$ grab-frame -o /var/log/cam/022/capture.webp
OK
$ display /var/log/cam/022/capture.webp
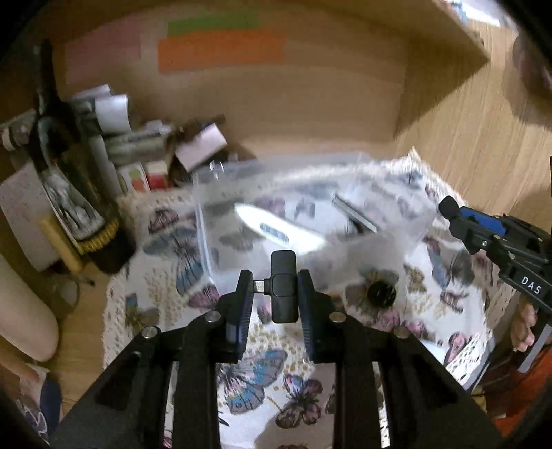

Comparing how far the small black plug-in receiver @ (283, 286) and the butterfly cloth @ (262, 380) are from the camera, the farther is the butterfly cloth.
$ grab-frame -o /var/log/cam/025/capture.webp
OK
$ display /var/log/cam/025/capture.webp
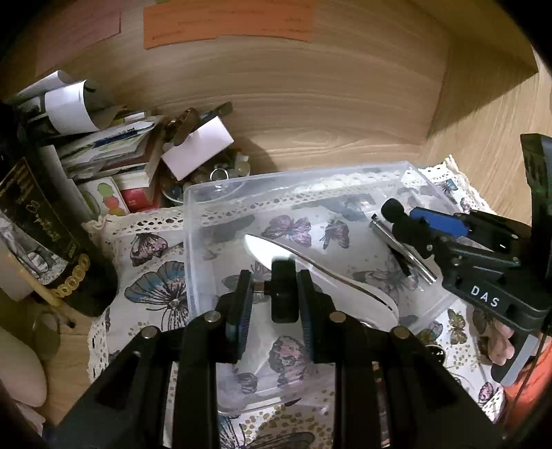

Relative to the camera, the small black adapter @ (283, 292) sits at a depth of 112 mm.
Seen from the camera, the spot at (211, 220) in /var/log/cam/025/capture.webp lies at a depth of 213 mm.
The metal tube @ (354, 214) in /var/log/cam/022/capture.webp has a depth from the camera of 292 mm.
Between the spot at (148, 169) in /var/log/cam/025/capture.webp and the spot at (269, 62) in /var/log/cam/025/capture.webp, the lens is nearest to the spot at (148, 169) in /var/log/cam/025/capture.webp.
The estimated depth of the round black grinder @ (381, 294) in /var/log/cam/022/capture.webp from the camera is 190 mm.
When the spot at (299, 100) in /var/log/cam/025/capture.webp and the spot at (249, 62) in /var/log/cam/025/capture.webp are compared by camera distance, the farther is the spot at (299, 100) in /var/log/cam/025/capture.webp.
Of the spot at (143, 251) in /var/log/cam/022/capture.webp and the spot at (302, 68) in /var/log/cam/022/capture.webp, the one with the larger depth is the spot at (302, 68) in /var/log/cam/022/capture.webp.
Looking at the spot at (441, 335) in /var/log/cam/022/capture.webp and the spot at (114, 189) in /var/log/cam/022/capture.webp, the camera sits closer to the spot at (441, 335) in /var/log/cam/022/capture.webp.
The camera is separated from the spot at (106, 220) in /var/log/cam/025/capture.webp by 156 mm.
